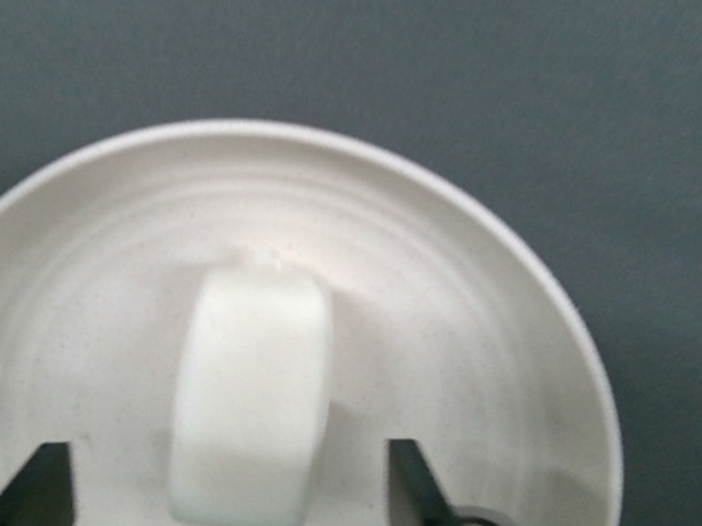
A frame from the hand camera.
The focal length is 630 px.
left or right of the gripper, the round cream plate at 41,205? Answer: Left.
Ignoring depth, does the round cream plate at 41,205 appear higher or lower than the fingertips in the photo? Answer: In the photo, the round cream plate at 41,205 appears higher than the fingertips.
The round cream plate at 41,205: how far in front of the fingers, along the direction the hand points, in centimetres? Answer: The round cream plate at 41,205: 0.7cm.
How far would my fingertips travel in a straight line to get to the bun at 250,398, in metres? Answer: Around 0.028m to the bun at 250,398.
